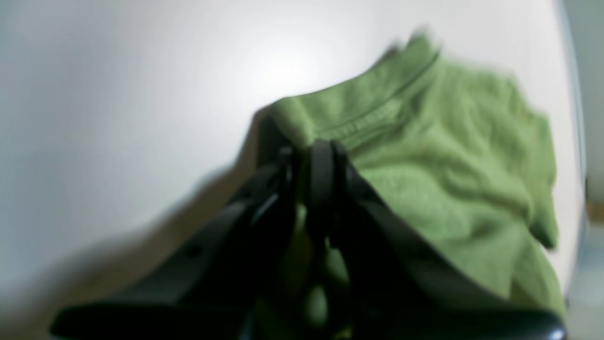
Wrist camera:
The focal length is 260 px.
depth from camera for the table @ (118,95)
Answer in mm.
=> Looks like 81 millimeters.
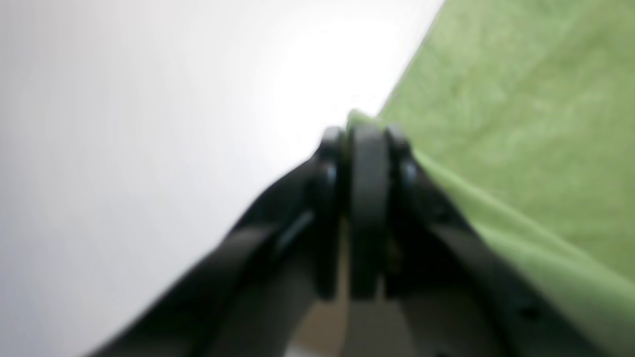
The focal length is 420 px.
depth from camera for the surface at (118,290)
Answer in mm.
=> Looks like 171 millimeters.
